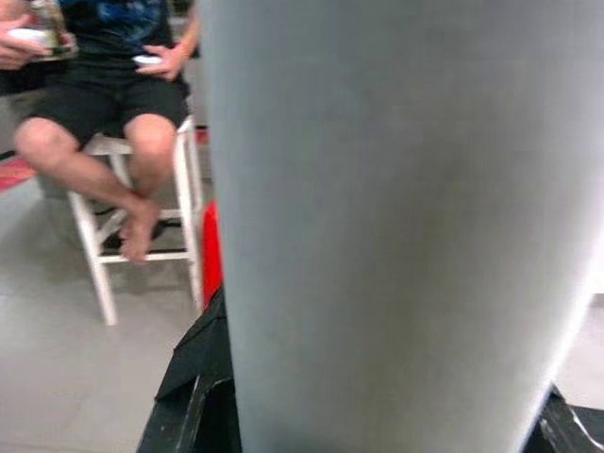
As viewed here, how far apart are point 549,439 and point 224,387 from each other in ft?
0.175

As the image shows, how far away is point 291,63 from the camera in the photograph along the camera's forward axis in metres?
0.042

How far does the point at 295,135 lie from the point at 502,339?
0.128ft

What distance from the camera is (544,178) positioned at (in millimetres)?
44

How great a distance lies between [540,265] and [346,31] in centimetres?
3.7

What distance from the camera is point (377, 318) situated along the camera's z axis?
5.1cm

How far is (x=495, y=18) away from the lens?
39 mm

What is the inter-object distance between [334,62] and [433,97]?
11 mm

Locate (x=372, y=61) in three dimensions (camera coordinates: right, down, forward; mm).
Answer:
(7, -17, 40)

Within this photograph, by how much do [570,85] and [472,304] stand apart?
0.028 meters

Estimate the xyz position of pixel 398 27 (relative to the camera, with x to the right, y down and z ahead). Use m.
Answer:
(0.010, -0.020, 0.039)

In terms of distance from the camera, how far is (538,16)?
0.039m

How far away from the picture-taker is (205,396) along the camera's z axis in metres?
0.061

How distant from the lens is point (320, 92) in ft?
0.138

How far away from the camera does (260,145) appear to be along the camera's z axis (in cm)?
4.5

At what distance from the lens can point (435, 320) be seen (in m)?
0.050

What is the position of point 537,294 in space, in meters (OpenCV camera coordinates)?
(0.031, 0.010, 0.050)
